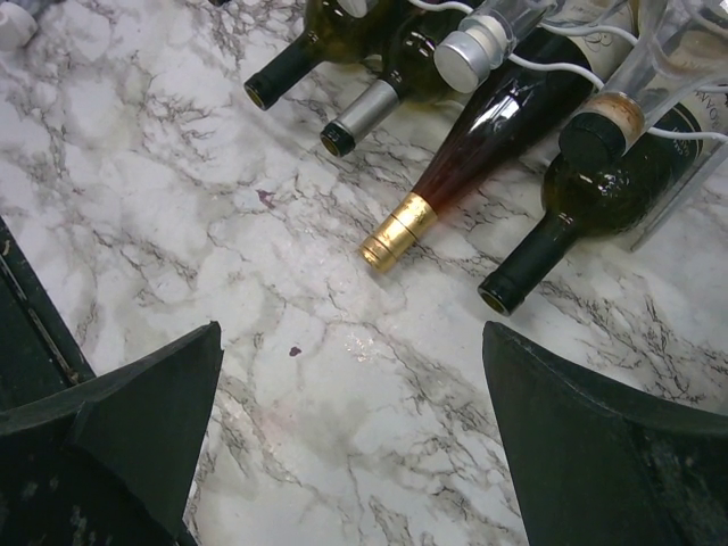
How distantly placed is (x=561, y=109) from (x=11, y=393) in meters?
0.510

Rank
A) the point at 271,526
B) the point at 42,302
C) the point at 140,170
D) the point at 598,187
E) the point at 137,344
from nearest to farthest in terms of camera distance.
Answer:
1. the point at 598,187
2. the point at 271,526
3. the point at 137,344
4. the point at 42,302
5. the point at 140,170

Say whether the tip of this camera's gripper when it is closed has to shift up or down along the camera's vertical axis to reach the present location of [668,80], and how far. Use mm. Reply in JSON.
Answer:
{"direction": "up", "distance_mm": 114}

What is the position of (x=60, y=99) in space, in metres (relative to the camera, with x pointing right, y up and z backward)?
(-0.348, 0.200, -0.499)

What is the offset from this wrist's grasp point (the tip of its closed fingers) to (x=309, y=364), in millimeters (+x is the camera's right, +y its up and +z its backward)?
(-39, -50, -200)

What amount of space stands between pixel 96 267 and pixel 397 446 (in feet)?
1.040

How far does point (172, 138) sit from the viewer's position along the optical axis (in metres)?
0.453

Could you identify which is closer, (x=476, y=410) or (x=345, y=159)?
(x=476, y=410)

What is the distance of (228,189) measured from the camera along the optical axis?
0.421 m

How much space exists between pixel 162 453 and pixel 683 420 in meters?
0.107

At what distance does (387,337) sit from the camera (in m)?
0.348

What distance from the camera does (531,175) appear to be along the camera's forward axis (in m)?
0.380

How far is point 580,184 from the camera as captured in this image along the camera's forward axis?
29.9cm

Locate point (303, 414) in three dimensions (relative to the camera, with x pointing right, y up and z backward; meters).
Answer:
(-0.049, -0.104, -0.336)

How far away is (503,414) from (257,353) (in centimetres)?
26.6

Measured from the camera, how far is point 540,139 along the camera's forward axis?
1.164 feet

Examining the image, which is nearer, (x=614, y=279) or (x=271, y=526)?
(x=271, y=526)

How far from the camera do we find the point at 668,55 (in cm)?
21.8

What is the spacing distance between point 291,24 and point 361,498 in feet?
1.557

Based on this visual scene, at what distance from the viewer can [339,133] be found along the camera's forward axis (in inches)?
14.04

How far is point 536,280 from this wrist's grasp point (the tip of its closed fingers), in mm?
192

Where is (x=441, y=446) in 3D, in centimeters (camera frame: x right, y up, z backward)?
(5.3, -12.0, -31.5)

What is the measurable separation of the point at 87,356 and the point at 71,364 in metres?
0.017

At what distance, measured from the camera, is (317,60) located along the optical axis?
40.4 centimetres

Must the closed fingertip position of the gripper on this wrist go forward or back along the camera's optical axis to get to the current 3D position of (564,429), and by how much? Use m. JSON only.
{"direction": "back", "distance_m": 0.063}

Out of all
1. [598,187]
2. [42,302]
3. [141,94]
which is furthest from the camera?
[141,94]

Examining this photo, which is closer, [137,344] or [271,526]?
[271,526]
